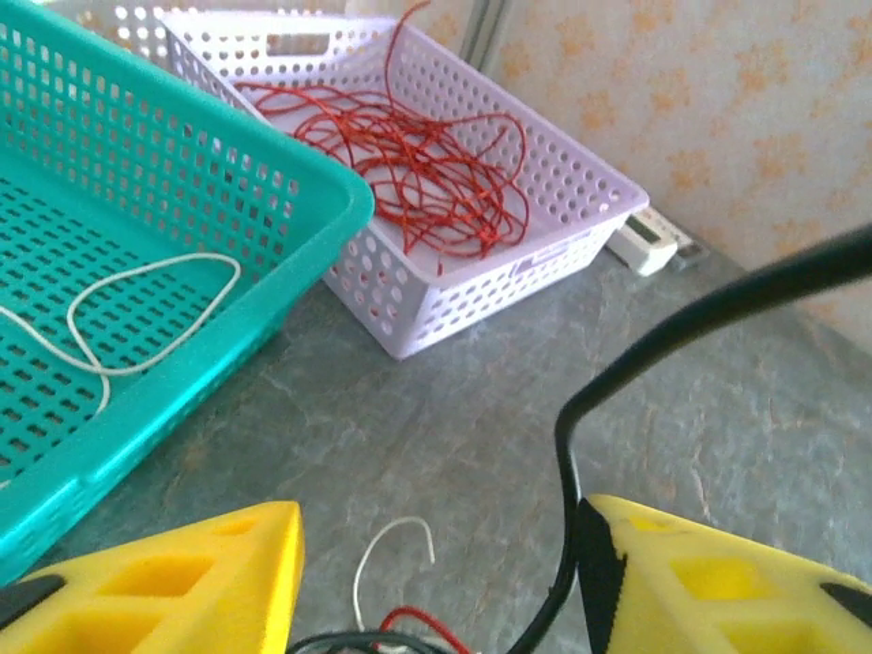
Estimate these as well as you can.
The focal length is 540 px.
In the pointing direction, the distance still to close between the jaws and the white basket seen at <410, 305> is 8 inches.
In the wrist camera view, aligning the jaws with the teal basket seen at <128, 169> takes a move of 8 inches to the left and 1 inch up.
Looking through the camera, the teal basket seen at <128, 169> is about 13 inches away.
